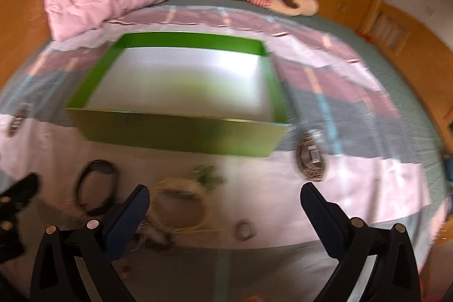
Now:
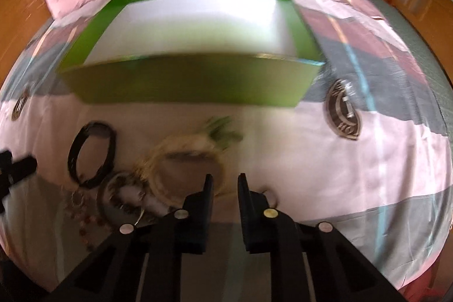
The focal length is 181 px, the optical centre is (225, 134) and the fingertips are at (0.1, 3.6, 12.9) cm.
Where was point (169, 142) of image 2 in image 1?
[166, 183]
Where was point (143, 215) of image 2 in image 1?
[144, 242]
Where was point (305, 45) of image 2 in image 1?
[279, 104]
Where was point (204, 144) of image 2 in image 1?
[195, 188]
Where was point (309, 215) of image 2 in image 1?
[280, 242]
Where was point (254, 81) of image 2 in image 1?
[234, 138]
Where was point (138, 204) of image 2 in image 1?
[139, 232]
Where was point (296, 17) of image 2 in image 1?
[274, 75]
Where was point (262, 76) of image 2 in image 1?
[240, 134]
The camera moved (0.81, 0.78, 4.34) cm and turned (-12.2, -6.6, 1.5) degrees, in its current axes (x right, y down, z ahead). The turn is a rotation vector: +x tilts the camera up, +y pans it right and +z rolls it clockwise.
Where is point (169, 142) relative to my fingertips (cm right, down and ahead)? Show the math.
Match in image 1: (166, 183)
Lens distortion: too large to triangulate
Depth ~ 15.3 cm
Right of the camera ~ -5.0 cm
Down from the camera ~ 0.7 cm
From the fingertips = (right, down, depth) - fingertips = (-5.0, 0.7, 15.3) - (0.1, 3.6, 12.9) = (-5.1, -2.9, 2.4) cm
Would closing now pinch that exact spot? no
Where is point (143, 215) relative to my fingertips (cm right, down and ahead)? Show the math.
Match in image 1: (144, 242)
Lens distortion: too large to triangulate
Depth ~ 14.3 cm
Right of the camera ~ -7.7 cm
Down from the camera ~ 7.6 cm
From the fingertips = (right, down, depth) - fingertips = (-7.7, 7.6, 14.3) - (0.1, 3.6, 12.9) = (-7.8, 4.0, 1.4) cm
Would closing now pinch that exact spot? no
